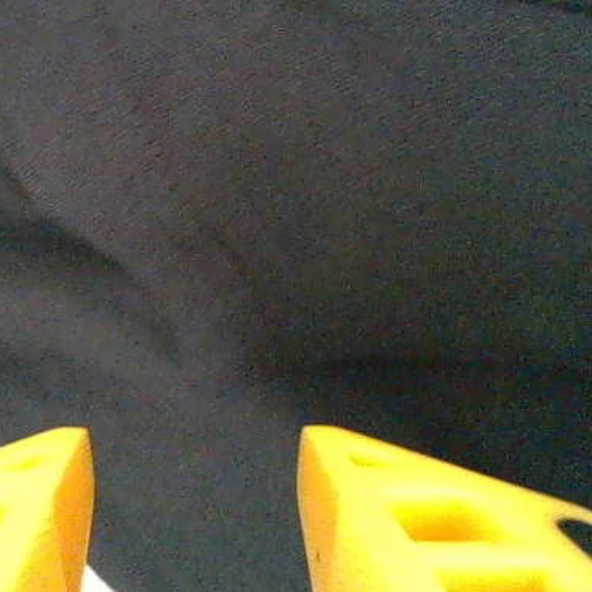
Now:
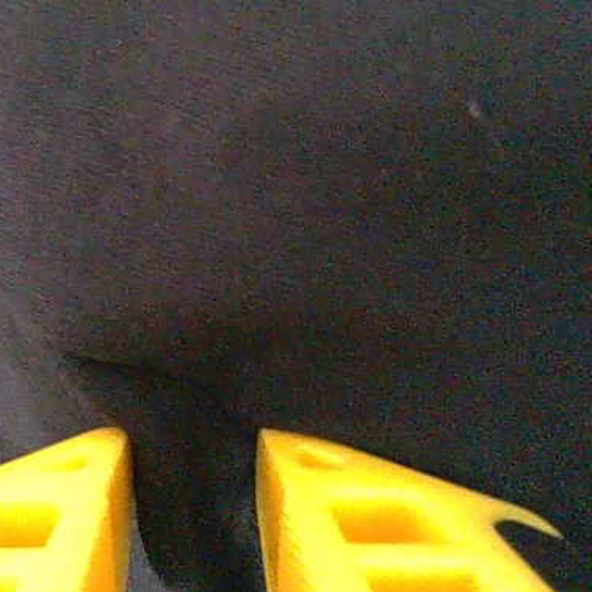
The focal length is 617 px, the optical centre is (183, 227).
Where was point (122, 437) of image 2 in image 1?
on the gripper
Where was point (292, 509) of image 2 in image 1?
on the gripper
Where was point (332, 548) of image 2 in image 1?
on the gripper
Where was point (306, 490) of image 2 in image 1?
on the gripper
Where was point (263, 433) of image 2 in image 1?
on the gripper
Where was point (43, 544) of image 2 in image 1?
on the gripper
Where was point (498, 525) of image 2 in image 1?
on the gripper
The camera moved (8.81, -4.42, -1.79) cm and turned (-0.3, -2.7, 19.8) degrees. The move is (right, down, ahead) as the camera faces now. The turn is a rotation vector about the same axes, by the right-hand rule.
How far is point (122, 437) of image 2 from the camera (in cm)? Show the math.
Match in image 1: it moves with the camera, so can't triangulate
Estimated depth: about 8.7 cm
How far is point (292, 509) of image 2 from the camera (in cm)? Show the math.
Match in image 1: it moves with the camera, so can't triangulate
Estimated depth: about 6.8 cm
